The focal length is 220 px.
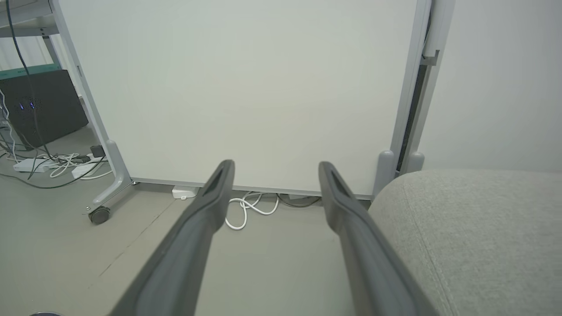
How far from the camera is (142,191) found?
0.910 m

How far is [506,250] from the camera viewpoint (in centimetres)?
18.1

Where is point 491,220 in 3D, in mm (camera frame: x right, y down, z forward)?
(225, 67, 214)

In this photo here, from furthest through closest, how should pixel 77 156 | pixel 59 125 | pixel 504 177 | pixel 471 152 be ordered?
pixel 59 125, pixel 77 156, pixel 471 152, pixel 504 177

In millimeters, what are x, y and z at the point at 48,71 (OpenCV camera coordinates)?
(-1698, -632, 1485)

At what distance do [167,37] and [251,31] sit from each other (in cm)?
24.0

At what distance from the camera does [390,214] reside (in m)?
0.295

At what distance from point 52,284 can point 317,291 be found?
27.94 inches

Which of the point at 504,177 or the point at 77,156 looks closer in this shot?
the point at 504,177

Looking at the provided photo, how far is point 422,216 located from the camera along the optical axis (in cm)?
25.4

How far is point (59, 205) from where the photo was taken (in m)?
0.853

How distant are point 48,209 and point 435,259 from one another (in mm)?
1267

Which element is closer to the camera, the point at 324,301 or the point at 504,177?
the point at 504,177

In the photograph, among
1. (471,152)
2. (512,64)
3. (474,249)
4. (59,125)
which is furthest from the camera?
(59,125)

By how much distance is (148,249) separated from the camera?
2.096ft

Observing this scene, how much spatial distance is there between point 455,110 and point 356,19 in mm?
337

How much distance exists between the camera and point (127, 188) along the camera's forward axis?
0.934 m

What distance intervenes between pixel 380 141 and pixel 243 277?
20.53 inches

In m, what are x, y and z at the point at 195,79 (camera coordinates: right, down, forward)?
(-0.241, -0.226, 0.620)

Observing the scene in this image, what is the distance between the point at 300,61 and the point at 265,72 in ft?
0.316

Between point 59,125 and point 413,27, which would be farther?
point 59,125

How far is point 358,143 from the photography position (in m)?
0.619

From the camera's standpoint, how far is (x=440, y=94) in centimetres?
51.5
